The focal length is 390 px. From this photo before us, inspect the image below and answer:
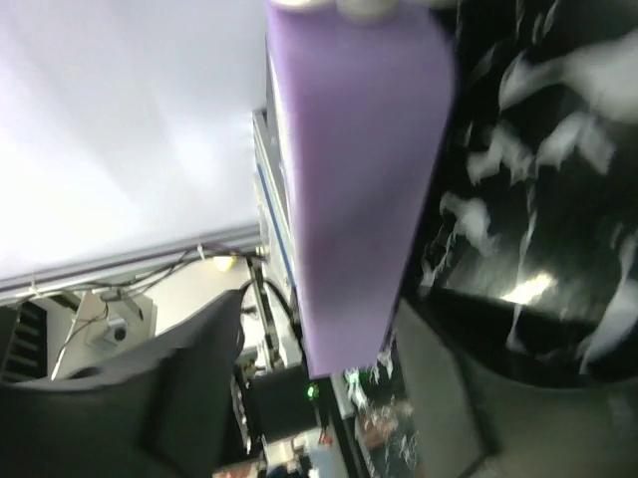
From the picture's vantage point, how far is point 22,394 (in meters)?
0.04

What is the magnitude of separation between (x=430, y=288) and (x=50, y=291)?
0.69 m

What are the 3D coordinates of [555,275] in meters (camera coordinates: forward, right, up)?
(0.075, 0.045, -0.006)

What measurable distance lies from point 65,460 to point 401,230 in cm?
7.9

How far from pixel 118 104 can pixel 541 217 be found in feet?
1.38

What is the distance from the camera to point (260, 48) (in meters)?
0.37

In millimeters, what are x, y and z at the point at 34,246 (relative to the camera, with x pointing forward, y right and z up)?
(559, -418, -5)

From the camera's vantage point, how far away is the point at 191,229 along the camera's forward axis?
0.65m

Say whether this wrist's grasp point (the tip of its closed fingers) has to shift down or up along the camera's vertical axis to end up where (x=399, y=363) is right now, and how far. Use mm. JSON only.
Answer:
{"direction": "down", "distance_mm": 34}

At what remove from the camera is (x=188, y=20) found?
32.9cm

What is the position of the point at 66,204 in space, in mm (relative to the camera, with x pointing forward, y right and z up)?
(499, -331, 50)

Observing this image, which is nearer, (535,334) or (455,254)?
(535,334)

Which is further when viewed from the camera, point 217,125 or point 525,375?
point 217,125

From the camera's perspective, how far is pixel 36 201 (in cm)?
47.6

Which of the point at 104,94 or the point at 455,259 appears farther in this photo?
the point at 104,94

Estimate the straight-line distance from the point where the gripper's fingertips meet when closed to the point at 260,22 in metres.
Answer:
0.30

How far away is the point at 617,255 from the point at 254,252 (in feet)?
2.12

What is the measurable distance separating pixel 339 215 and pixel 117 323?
2.305ft

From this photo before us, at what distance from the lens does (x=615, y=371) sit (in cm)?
6.7

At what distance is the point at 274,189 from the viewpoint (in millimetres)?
421

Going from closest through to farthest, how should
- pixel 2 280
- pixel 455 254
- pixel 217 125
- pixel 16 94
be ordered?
1. pixel 455 254
2. pixel 16 94
3. pixel 217 125
4. pixel 2 280

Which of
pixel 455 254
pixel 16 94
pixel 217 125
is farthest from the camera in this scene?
pixel 217 125

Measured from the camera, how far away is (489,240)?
0.304 ft

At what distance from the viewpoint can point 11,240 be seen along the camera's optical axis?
53.1 cm

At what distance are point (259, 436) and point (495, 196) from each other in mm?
318

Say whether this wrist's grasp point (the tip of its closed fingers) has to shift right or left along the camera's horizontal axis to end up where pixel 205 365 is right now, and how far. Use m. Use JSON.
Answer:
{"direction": "left", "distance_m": 0.026}

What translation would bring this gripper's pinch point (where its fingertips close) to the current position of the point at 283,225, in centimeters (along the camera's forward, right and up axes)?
(25.6, -3.9, 3.8)
